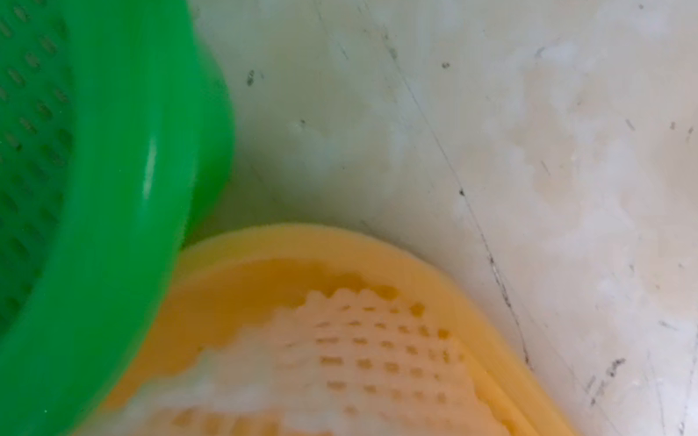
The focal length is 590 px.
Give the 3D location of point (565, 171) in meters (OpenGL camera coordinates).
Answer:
(0.063, 0.013, -0.162)

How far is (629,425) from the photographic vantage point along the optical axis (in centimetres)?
16.1

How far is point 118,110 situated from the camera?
9.2 centimetres

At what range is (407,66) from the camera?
0.174 m

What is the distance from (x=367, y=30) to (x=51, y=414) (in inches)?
4.73

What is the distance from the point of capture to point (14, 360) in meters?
0.101

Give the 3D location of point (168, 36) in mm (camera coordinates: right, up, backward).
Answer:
(-24, 24, -90)

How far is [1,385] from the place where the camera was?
0.102m

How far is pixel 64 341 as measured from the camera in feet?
0.324

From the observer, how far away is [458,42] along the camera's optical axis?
0.554 feet

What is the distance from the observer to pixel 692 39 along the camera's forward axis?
150 millimetres

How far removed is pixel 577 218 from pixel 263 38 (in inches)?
4.12

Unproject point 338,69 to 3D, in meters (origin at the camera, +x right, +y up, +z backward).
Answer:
(-0.001, 0.041, -0.179)

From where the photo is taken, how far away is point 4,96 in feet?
0.681
